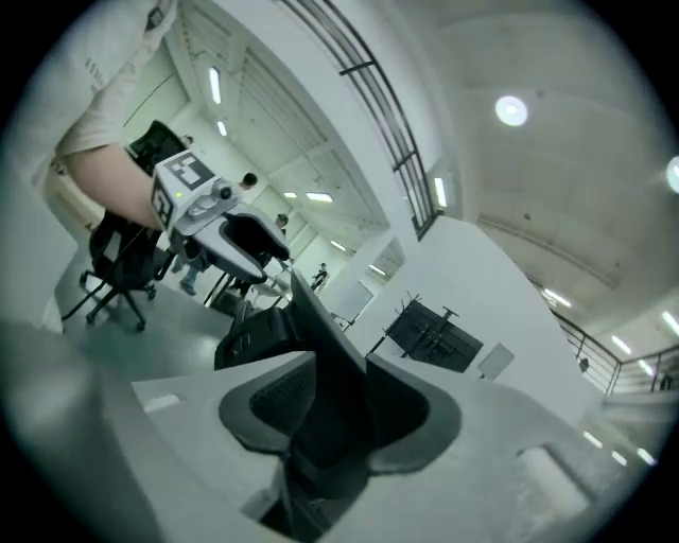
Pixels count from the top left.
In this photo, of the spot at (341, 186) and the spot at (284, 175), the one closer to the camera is the spot at (341, 186).
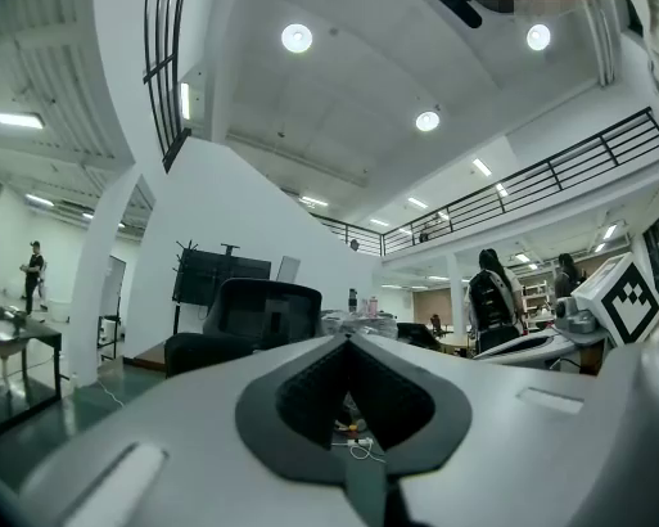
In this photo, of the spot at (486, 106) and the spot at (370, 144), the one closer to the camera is the spot at (486, 106).
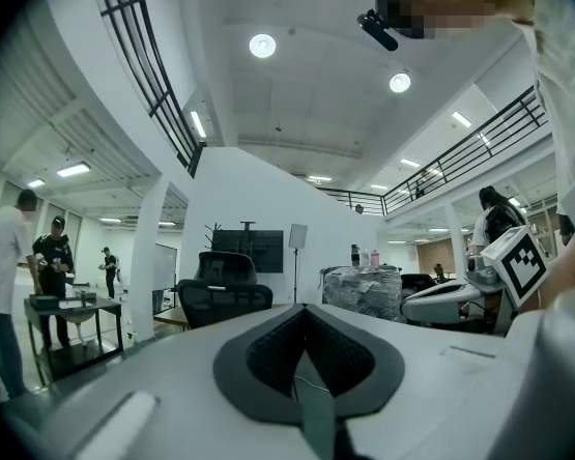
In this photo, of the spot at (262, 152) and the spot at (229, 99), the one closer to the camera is the spot at (229, 99).
